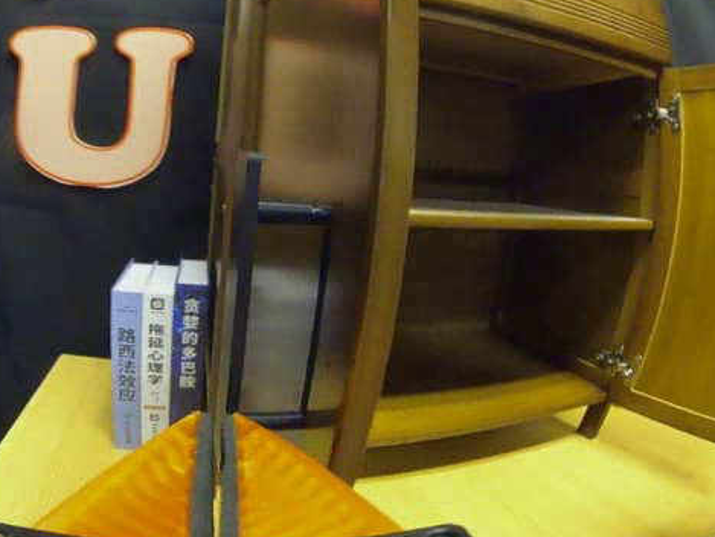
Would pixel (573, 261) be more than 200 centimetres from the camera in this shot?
no
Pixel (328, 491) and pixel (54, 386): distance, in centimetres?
69.9 centimetres
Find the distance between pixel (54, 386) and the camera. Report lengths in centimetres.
62.6 centimetres
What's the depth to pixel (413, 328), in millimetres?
905 millimetres
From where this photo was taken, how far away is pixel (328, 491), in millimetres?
109 millimetres
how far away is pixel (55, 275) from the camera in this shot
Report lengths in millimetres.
745 millimetres
